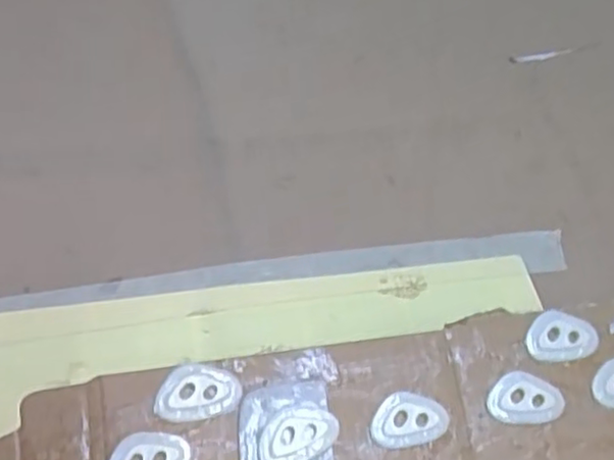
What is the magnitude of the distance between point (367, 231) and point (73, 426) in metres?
0.172

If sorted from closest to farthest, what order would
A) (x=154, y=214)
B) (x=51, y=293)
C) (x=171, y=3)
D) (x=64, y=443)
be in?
(x=64, y=443) < (x=51, y=293) < (x=154, y=214) < (x=171, y=3)

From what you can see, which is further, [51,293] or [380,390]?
[51,293]

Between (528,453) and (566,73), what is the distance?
253 mm

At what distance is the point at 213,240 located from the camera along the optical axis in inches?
13.08

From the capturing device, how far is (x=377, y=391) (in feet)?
0.745

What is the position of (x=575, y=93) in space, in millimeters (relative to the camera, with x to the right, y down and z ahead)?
(153, -78, 397)

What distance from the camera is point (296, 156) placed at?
1.187ft

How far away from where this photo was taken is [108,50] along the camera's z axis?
0.400 metres

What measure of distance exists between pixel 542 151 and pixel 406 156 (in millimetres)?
77

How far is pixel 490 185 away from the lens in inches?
14.29

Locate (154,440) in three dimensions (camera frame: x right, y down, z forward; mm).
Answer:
(-46, 64, 211)

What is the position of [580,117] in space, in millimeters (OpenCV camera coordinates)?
(153, -63, 391)

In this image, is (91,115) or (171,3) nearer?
(91,115)

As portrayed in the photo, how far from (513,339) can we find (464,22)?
243mm

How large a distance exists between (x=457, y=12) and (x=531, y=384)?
0.860 ft

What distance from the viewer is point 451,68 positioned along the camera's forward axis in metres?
0.400

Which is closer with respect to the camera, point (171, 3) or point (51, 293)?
point (51, 293)

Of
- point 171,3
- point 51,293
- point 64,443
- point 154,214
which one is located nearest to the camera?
point 64,443

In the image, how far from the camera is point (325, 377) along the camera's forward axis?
0.743 ft

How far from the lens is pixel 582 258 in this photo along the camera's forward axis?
1.117 ft

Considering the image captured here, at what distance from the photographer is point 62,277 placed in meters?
0.312

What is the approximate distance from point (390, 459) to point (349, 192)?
15.6 cm
